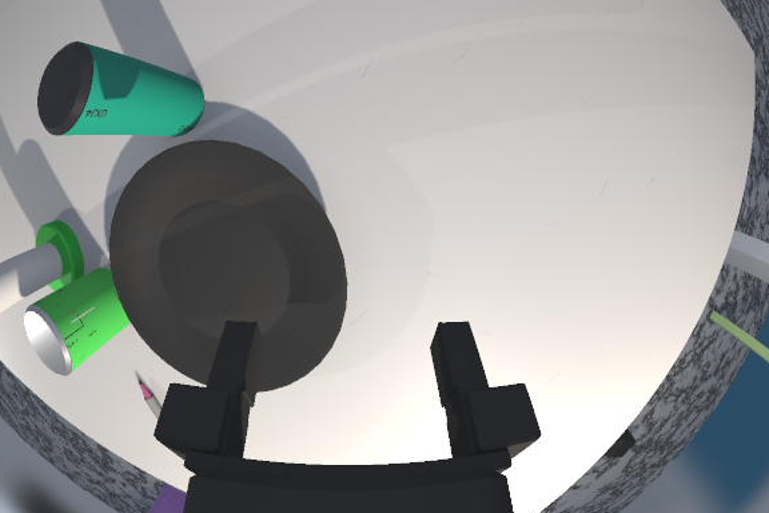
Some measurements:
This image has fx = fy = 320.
Determine the left-right offset of the can at pixel 75,321 from the fingertips. 9.4 inches to the left
Check whether the end effector's approach axis comes within 2 inches of the plate at pixel 227,259. Write 1 for yes and 0 for no. 0
1.6 inches forward along the gripper axis — would that still leave it short of the can at pixel 75,321? Write 1 for yes and 0 for no. 1
aim check on the can at pixel 115,95, tolerance 2 inches
Write 1 for yes and 0 for no. 0
What distance lies between the surface at 429,406 and the tips of the gripper? About 9.4 inches
Am I closer to the surface at 415,442 or to the surface at 140,104? The surface at 140,104
Work out how far the plate at pixel 227,259 is from the camera's viewpoint. About 10.3 inches
How much further along its pointing direction must the tool tip go to reach the level of the can at pixel 115,95? About 3.1 inches
